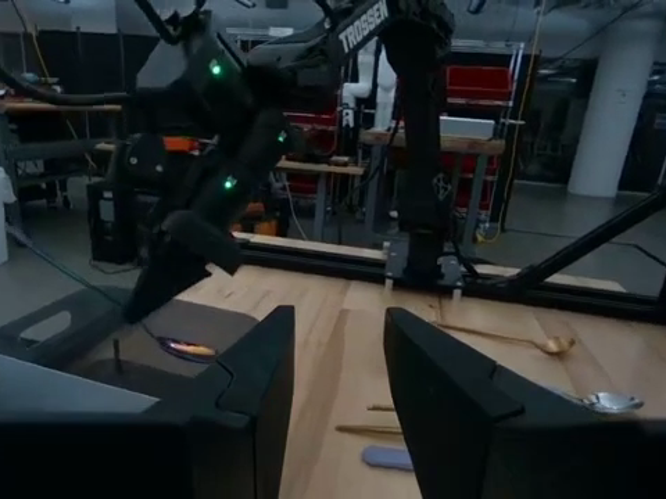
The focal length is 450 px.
camera range to the spot at pixel x=479, y=384 = 7 centimeters
Distance (the spot at pixel x=479, y=384, the spot at pixel x=299, y=223) = 334 centimeters
the spot at pixel x=346, y=38 z-depth = 42 centimeters
Euclidean the spot at pixel x=576, y=108–the spot at pixel x=346, y=38 = 559 centimeters
